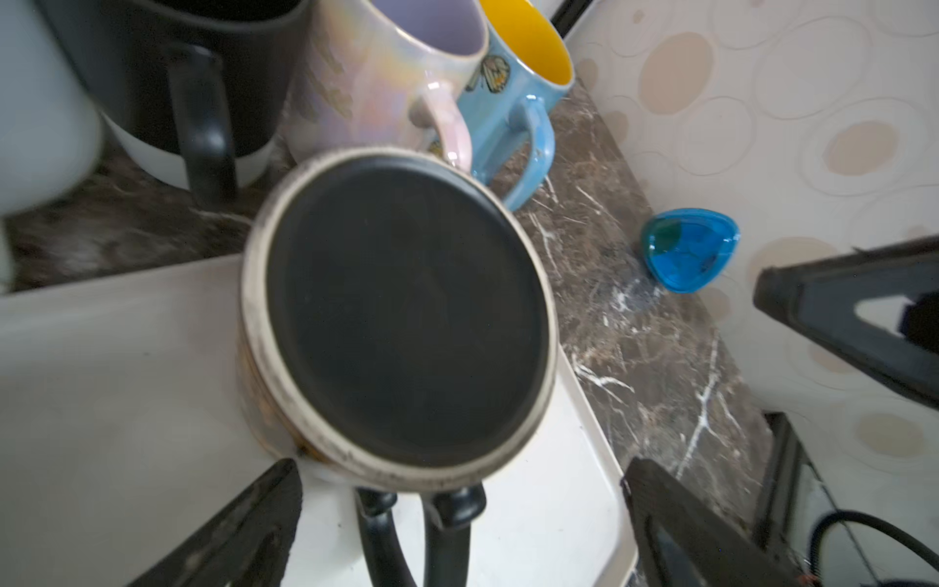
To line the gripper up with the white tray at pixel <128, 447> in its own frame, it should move 0.13 metres left and 0.02 metres down.
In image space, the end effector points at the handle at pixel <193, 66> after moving up.
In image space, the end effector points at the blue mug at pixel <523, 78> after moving up.
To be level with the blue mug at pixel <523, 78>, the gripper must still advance 0.16 metres.
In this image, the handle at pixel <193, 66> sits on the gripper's left.
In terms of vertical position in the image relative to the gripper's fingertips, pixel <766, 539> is further down.
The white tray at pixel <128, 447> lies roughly 0.14 metres from the fingertips.
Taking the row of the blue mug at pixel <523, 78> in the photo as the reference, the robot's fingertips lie below it.
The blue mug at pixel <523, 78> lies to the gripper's right.
